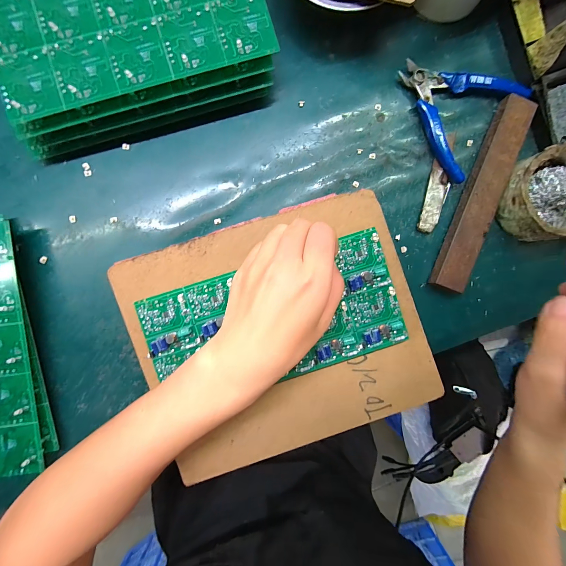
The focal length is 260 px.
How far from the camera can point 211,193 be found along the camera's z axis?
0.259 m

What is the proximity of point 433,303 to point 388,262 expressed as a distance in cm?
7.1

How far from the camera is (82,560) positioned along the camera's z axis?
193mm

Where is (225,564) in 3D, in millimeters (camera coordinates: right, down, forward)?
(-46, 222, 207)

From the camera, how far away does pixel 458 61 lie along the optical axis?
263 millimetres

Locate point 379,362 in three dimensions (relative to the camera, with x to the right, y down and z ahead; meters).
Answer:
(0.092, 0.075, 0.249)

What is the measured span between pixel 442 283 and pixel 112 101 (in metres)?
0.337

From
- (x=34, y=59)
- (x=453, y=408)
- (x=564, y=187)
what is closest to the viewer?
(x=34, y=59)

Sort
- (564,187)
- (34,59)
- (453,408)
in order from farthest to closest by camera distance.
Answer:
1. (453,408)
2. (564,187)
3. (34,59)

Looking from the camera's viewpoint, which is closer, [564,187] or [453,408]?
[564,187]

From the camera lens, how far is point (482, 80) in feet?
0.843

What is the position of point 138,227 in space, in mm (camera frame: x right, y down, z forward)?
(-142, -55, 258)

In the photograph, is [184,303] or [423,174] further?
[423,174]

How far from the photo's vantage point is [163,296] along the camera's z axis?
0.763ft

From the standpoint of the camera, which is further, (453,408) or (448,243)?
(453,408)

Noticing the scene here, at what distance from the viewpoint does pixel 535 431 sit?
0.201 m

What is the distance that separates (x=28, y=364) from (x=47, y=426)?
62mm

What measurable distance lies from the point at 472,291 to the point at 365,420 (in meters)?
0.170

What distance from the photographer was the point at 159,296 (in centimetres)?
23.3

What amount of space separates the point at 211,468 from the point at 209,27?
1.257 ft

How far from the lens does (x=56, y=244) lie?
0.254 metres

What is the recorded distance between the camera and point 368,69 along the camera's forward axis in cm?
26.2

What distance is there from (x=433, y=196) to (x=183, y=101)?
0.838 ft
